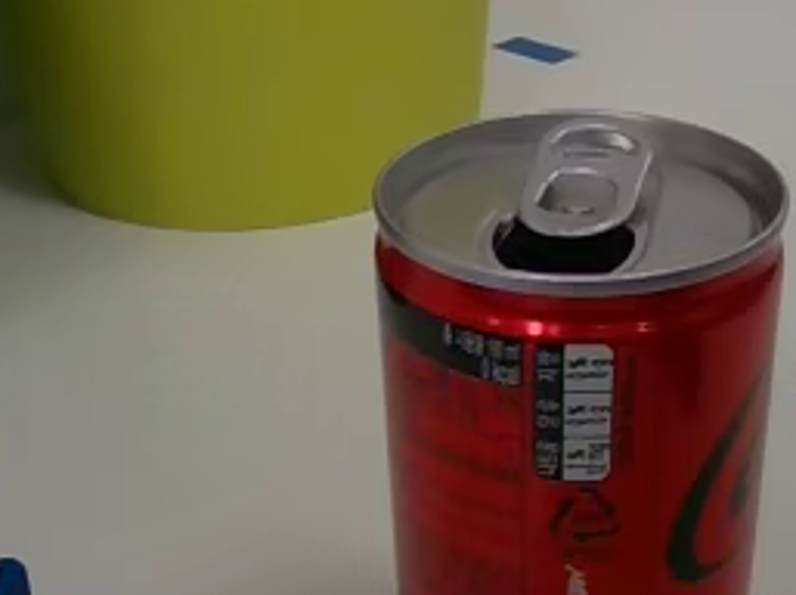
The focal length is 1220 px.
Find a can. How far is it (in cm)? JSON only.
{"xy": [577, 373], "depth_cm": 13.7}
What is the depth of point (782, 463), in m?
0.270
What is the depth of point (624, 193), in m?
0.156
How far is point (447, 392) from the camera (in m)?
0.144
